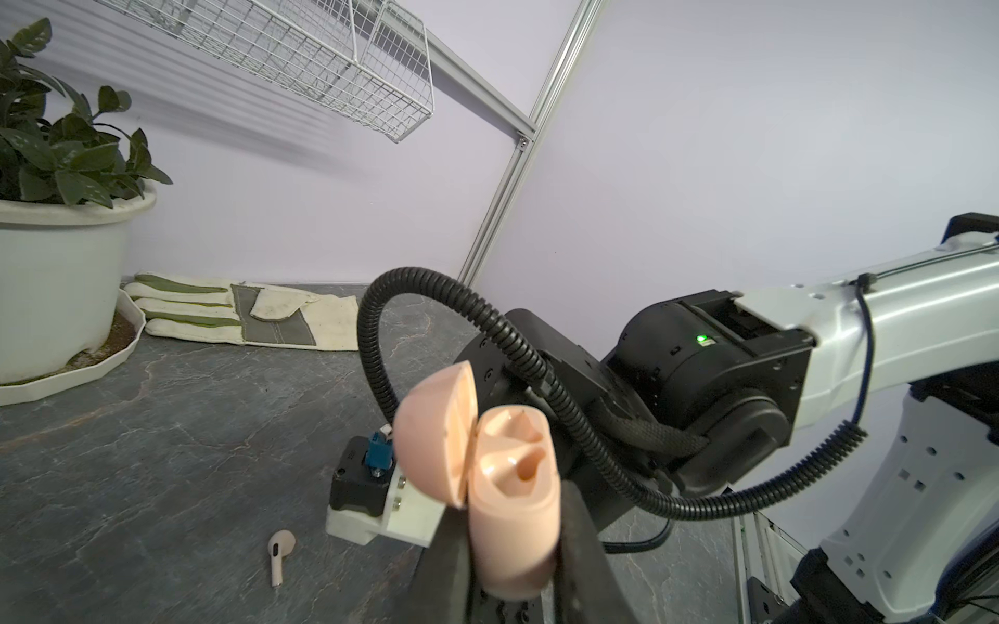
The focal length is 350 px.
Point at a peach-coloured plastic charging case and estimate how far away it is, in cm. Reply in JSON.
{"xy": [484, 464], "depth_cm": 7.5}
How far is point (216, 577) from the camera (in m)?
0.226
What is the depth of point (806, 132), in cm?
60.1
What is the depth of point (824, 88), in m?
0.588
